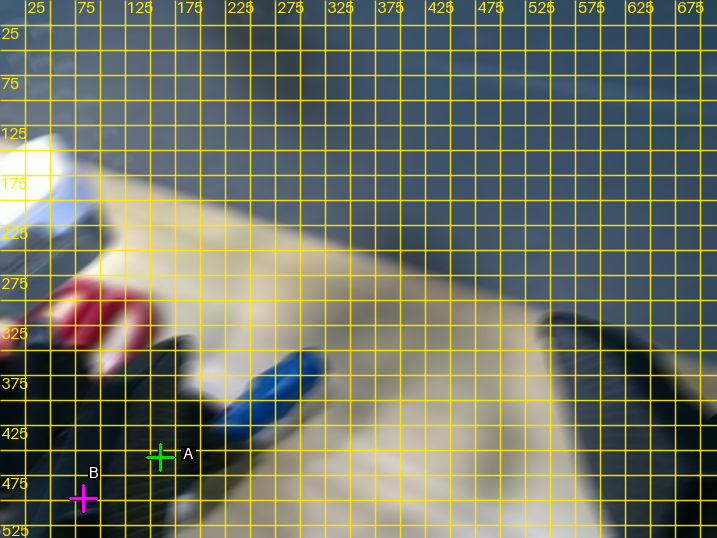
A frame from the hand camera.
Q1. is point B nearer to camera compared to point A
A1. yes

